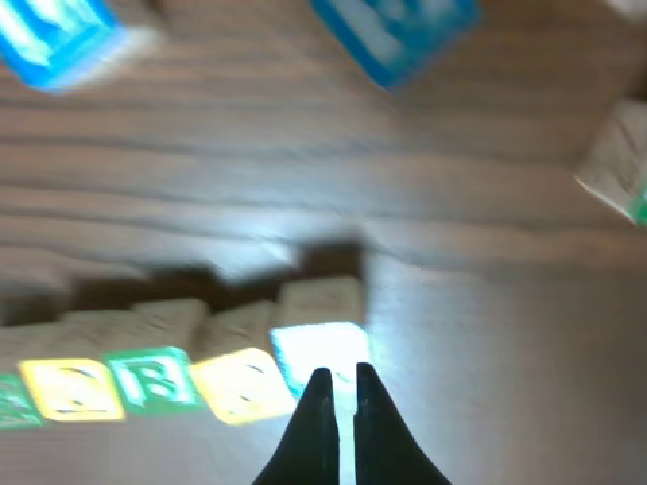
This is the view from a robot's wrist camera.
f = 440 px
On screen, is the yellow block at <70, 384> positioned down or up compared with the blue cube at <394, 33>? Down
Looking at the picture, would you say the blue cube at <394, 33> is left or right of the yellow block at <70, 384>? Right
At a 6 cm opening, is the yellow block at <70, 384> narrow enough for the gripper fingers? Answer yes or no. Yes
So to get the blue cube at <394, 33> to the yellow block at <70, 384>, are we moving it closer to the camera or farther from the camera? Farther
